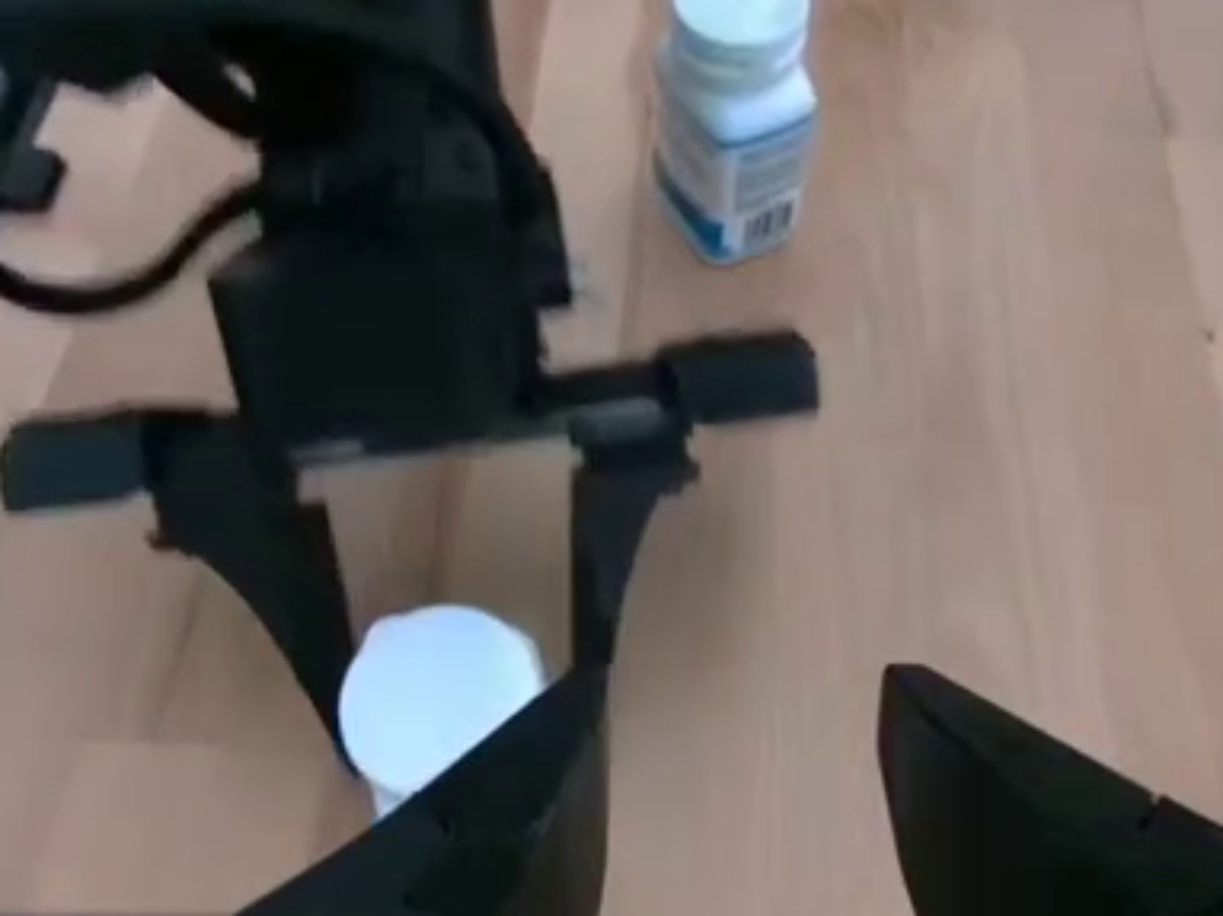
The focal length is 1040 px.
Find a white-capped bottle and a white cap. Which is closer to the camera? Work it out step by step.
White-capped bottle: at (736, 122), depth: about 30.0 cm
White cap: at (442, 671), depth: about 20.8 cm
Compare the depths: 20.8 < 30.0
Answer: white cap
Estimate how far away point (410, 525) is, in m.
0.31
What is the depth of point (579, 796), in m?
0.08
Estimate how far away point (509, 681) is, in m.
0.21
